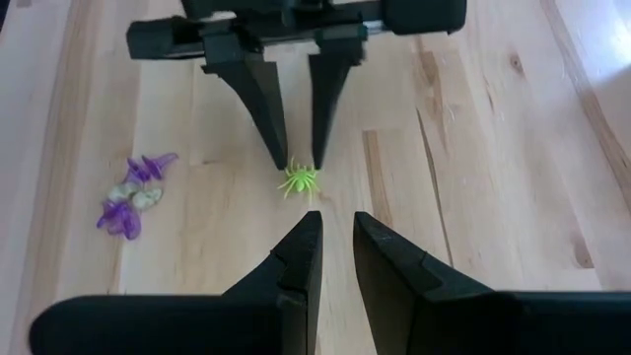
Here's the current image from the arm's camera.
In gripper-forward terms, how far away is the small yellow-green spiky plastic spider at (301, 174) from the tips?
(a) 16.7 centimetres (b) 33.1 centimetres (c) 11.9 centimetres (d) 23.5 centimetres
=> c
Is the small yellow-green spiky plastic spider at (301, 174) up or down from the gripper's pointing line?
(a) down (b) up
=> a
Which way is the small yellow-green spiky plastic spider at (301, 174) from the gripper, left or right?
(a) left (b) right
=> a
